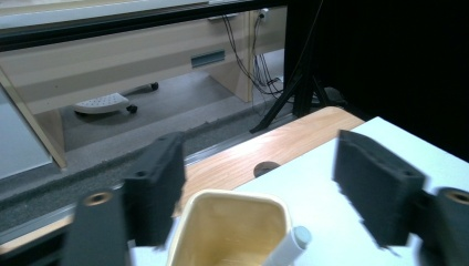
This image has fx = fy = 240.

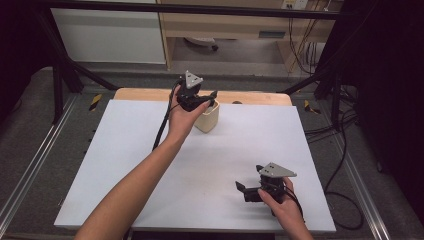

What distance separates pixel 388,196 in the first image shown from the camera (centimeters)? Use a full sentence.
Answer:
From the lens, pixel 388,196 in the first image shown is about 7.1 cm away.
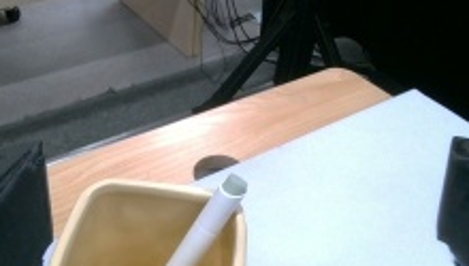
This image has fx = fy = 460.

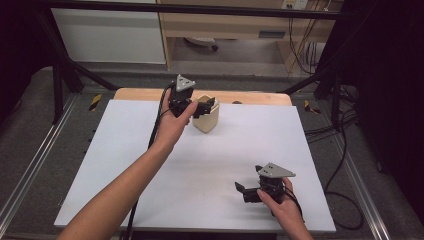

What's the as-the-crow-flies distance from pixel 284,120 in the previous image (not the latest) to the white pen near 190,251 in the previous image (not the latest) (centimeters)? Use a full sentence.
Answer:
In the real scene, pixel 284,120 in the previous image (not the latest) and the white pen near 190,251 in the previous image (not the latest) are separated by 29.5 cm, point to point.
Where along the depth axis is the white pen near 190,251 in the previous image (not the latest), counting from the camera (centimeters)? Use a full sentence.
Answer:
By my estimate, the white pen near 190,251 in the previous image (not the latest) is 22.0 cm from the camera.
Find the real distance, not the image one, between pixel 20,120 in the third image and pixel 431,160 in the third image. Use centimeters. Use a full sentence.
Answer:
Measured in 3D, the distance from pixel 20,120 in the third image to pixel 431,160 in the third image is 123.8 cm.
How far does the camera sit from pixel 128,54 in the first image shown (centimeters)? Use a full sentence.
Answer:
Looking through the camera, pixel 128,54 in the first image shown is about 114.4 cm away.
